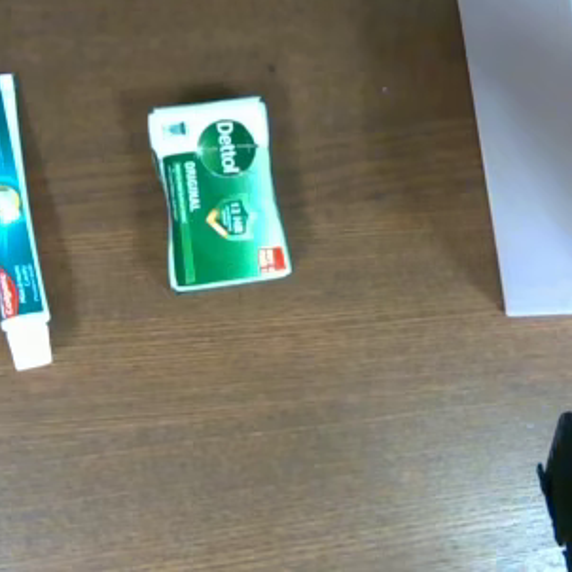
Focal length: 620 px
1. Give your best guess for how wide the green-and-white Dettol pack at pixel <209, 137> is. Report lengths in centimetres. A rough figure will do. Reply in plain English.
The green-and-white Dettol pack at pixel <209, 137> is approximately 5 centimetres in width.
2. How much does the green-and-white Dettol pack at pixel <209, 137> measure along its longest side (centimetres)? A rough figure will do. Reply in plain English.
Measured end to end, the green-and-white Dettol pack at pixel <209, 137> is approximately 9 centimetres.
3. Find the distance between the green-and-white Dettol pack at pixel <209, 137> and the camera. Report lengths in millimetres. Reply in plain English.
Looking through the camera, the green-and-white Dettol pack at pixel <209, 137> is about 286 millimetres away.
